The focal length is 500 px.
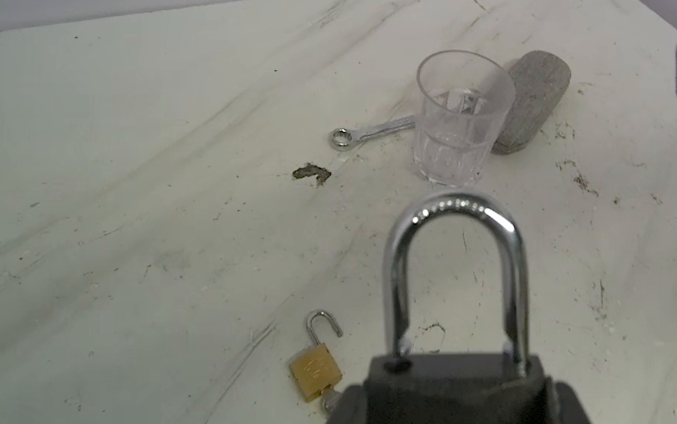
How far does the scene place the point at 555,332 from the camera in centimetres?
36.5

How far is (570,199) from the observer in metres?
0.440

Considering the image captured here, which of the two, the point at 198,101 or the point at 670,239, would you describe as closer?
the point at 670,239

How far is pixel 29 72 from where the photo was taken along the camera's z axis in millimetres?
529

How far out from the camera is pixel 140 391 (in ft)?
1.172

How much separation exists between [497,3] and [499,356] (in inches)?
25.60

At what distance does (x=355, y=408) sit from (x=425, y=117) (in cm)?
33.3

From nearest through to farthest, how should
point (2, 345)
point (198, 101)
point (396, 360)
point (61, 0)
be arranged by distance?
point (396, 360)
point (2, 345)
point (198, 101)
point (61, 0)

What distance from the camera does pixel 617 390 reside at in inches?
13.36

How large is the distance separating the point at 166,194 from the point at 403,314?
0.373m

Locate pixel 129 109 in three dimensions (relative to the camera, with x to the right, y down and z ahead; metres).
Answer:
(-0.179, -0.090, 0.502)

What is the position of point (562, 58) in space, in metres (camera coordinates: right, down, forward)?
(0.278, -0.177, 0.571)

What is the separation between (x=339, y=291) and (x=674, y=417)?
0.814 feet

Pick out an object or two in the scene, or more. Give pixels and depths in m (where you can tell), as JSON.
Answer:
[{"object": "small spanner", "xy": [369, 133], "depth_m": 0.481}, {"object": "clear glass", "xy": [462, 127]}, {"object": "silver shackle", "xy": [459, 279]}, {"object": "small brass padlock", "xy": [316, 371], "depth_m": 0.348}]

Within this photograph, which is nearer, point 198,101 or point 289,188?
point 289,188

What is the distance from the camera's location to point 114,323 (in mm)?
383

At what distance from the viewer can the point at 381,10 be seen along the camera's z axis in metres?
0.620

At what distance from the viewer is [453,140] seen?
40.1 centimetres
